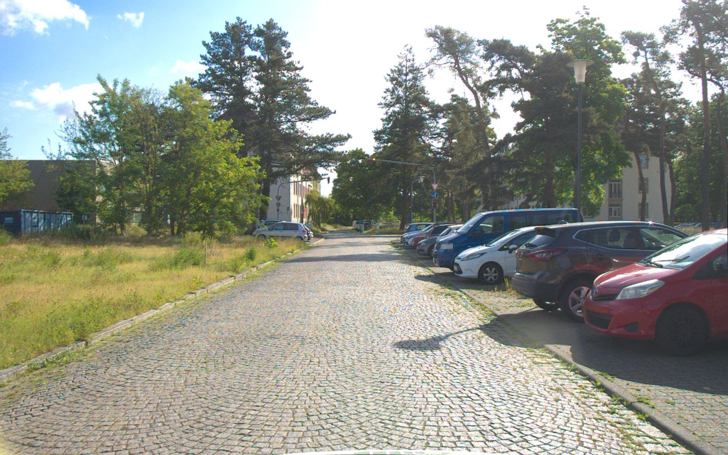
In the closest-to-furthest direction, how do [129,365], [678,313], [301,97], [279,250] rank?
[129,365], [678,313], [279,250], [301,97]

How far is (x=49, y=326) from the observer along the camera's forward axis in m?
8.20

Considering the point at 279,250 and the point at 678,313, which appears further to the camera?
the point at 279,250

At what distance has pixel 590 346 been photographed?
26.2ft

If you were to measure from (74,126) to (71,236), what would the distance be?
28.5 ft

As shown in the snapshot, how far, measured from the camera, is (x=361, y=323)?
9.32 meters

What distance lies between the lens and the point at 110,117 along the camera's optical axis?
3872cm

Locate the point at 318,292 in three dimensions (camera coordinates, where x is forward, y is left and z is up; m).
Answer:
(13.46, 1.12, -1.43)

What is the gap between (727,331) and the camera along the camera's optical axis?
7.37m

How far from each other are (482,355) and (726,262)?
3271 mm

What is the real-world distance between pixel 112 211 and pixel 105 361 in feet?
115

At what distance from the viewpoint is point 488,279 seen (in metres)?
16.3

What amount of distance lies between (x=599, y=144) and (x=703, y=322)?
4778 cm

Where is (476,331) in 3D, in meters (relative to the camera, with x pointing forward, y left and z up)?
(8.79, -1.52, -1.48)

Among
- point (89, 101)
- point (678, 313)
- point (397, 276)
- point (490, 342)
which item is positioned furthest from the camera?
point (89, 101)

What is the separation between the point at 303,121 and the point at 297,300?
52.7m

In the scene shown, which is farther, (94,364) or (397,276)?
(397,276)

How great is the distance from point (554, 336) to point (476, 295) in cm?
490

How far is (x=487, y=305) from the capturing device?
12025 mm

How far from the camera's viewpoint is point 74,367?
677 centimetres

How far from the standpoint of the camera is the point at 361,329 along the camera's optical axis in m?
8.70

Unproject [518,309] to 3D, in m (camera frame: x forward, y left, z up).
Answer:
(11.36, -2.76, -1.53)

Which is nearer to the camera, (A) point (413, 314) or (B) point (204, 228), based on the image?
(A) point (413, 314)
